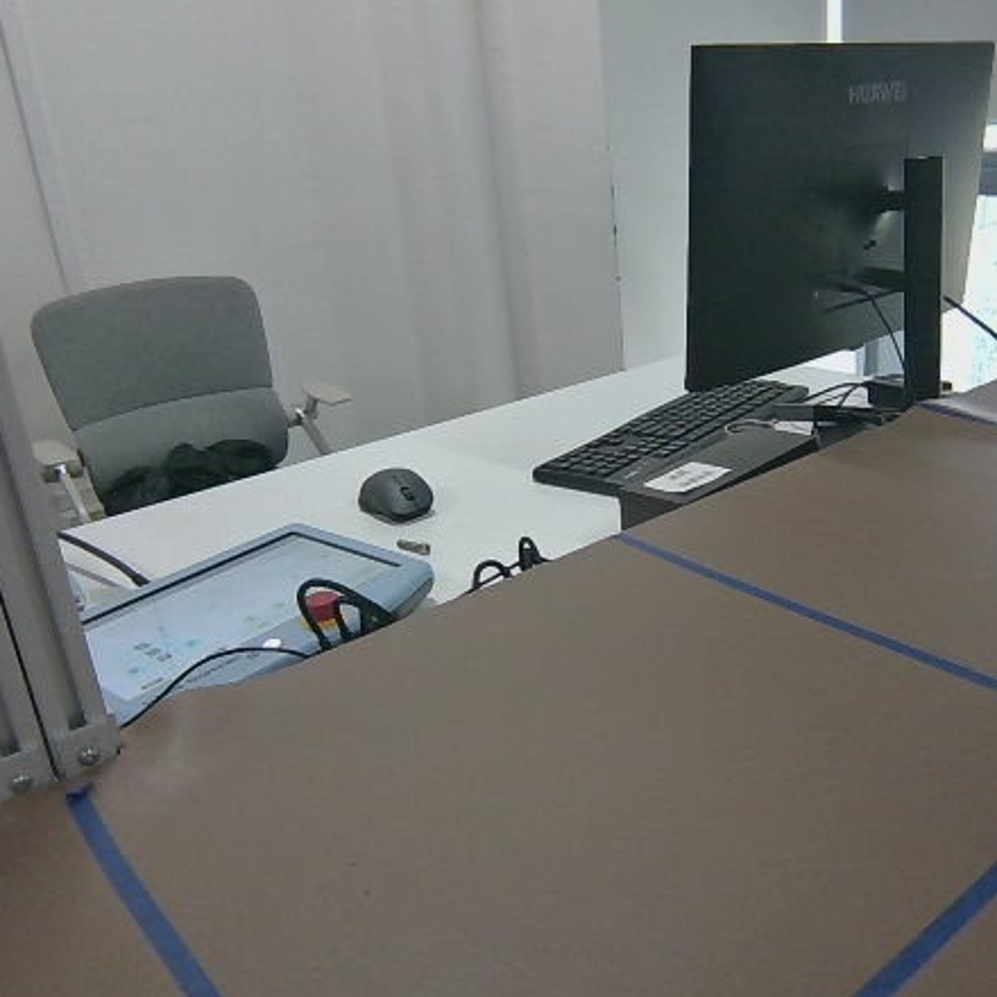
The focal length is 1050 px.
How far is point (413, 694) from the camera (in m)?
0.60
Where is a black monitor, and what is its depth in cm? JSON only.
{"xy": [805, 248], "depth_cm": 106.6}
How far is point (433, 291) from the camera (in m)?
2.72
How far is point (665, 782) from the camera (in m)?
0.51
